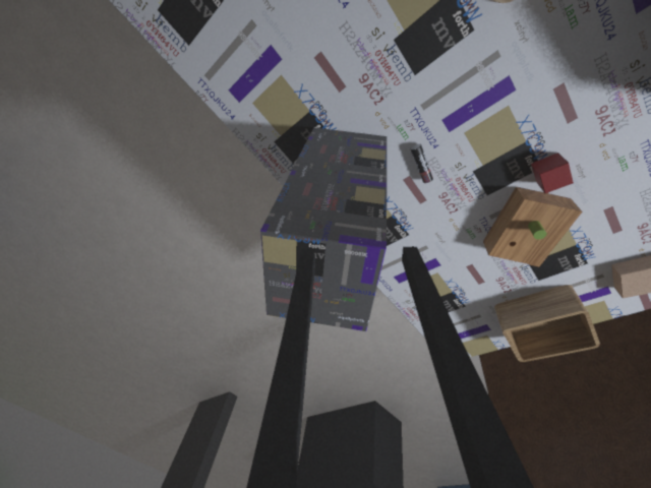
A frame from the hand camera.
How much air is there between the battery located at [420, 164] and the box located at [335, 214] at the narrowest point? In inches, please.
1.2 inches
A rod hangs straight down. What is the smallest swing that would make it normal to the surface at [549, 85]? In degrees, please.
0°
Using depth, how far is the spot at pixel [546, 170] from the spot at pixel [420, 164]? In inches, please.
5.5 inches
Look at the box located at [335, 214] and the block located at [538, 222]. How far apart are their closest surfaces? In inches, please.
6.7 inches
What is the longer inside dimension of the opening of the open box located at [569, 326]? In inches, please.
4.2 inches
